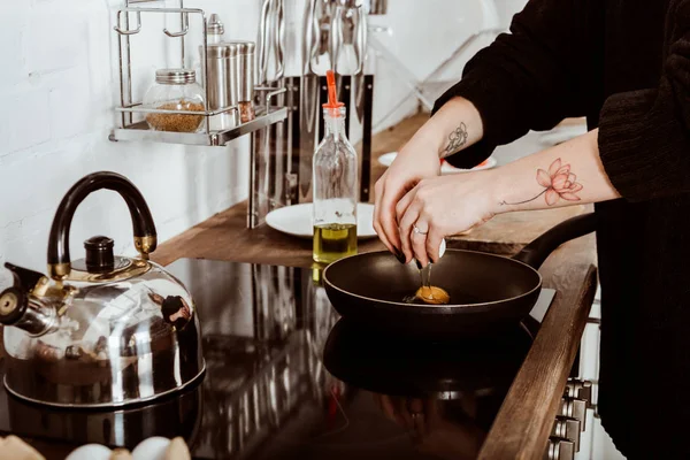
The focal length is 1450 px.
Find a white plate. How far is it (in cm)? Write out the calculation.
Position in the image: (444, 167)
Edges: (378, 159), (495, 167)
Apparent size = √((495 − 378)² + (167 − 159)²) = 117 px
Real size ≈ 20.6 cm
Distance = focal length × real size ÷ apparent size = 1450 × 20.6 ÷ 117 = 255.3 cm
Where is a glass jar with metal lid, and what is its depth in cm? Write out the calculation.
Position in the image: (175, 99)
Edges: (175, 69), (175, 131)
Apparent size = 131 − 69 = 62 px
Real size ≈ 8.0 cm
Distance = focal length × real size ÷ apparent size = 1450 × 8.0 ÷ 62 = 187.1 cm
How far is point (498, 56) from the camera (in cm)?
182.5
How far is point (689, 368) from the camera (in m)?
1.683
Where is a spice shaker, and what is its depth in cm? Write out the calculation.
Position in the image: (222, 83)
Edges: (221, 43), (223, 129)
Apparent size = √((223 − 221)² + (129 − 43)²) = 86 px
Real size ≈ 11.5 cm
Distance = focal length × real size ÷ apparent size = 1450 × 11.5 ÷ 86 = 193.9 cm
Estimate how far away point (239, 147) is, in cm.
228.0
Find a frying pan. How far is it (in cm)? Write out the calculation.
Position in the image: (459, 276)
Edges: (332, 304), (592, 230)
Apparent size = √((592 − 332)² + (304 − 230)²) = 270 px
Real size ≈ 31.7 cm
Distance = focal length × real size ÷ apparent size = 1450 × 31.7 ÷ 270 = 170.2 cm
